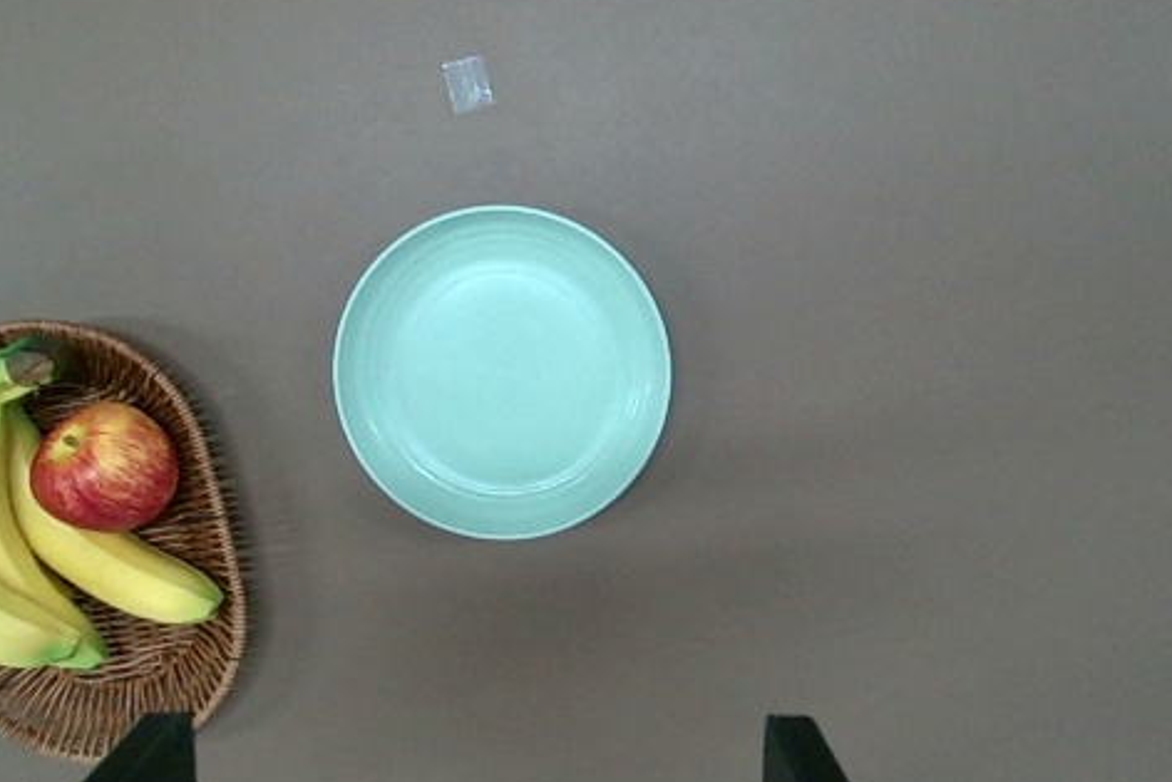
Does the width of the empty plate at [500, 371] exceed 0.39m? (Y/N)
N
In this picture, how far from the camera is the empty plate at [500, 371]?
Somewhere near 0.583m.
